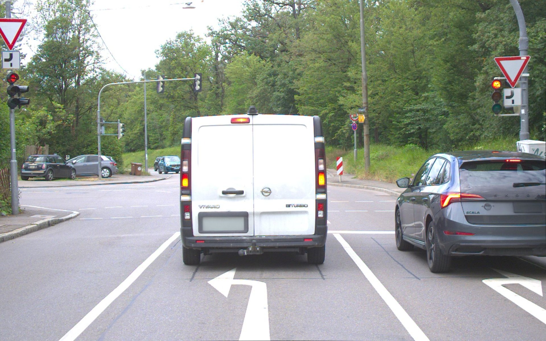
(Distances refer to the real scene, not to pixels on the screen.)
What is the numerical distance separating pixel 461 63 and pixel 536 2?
9.50 m

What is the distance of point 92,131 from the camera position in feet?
243

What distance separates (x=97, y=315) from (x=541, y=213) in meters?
5.14

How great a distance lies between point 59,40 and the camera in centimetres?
7217

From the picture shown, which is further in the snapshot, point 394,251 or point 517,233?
point 394,251

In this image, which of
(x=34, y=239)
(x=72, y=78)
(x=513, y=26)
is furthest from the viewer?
(x=72, y=78)

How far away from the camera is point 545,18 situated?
3103cm

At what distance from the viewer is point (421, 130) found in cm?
4685

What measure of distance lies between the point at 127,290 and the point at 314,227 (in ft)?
8.52

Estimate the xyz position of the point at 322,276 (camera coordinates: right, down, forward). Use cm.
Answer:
(62, 132, 1185)

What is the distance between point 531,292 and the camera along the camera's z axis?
10.3m

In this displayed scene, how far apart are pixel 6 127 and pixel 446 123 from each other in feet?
92.8

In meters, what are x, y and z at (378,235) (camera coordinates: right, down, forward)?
(1.87, 1.19, 17.06)

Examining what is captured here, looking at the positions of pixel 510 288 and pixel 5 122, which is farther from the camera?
pixel 5 122

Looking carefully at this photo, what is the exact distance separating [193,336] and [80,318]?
1387 millimetres

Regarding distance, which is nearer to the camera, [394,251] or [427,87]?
[394,251]

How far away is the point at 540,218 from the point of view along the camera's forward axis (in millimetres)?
10847

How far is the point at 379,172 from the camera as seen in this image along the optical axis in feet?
139

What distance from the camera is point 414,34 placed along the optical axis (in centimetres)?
4839

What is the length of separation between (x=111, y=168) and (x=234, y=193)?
52397 millimetres

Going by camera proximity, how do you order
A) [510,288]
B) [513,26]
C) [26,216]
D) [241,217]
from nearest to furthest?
1. [510,288]
2. [241,217]
3. [26,216]
4. [513,26]

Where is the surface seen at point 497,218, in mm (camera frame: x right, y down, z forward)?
(2526, 576, 10888)

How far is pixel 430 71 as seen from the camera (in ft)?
160
